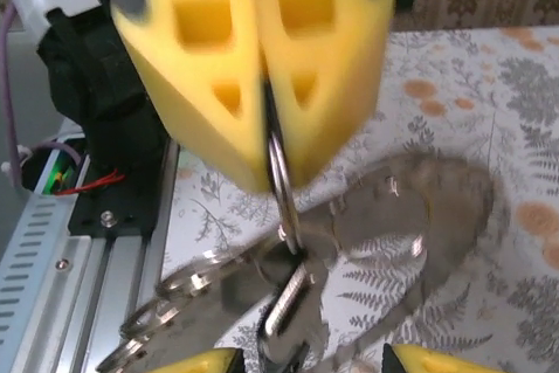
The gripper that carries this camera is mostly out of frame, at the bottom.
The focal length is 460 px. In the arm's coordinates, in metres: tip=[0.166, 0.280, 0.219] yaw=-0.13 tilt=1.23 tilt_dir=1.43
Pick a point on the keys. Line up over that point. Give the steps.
Keys: at (291, 317)
Spot straight below the gripper: below the image
Gap right in the image ~ -0.005 m
Gap up in the image ~ 0.008 m
Image right, in the arm's axes = (cos(yaw), sin(yaw)) = (cos(-0.13), sin(-0.13)) = (0.992, -0.130)
Image up, in the arm's axes = (-sin(yaw), cos(yaw)) = (0.130, 0.992)
Move = gap right * image right + gap up * image up = -0.005 * (0.992, -0.130) + 0.008 * (0.130, 0.992) = (-0.004, 0.009) m
Target = tip + move = (0.166, 0.280) + (-0.004, 0.009) = (0.162, 0.289) m
Distance to move = sqrt((-0.004)**2 + 0.009**2) = 0.010 m
Already lined up (within 0.02 m)? 0.010 < 0.02, so yes
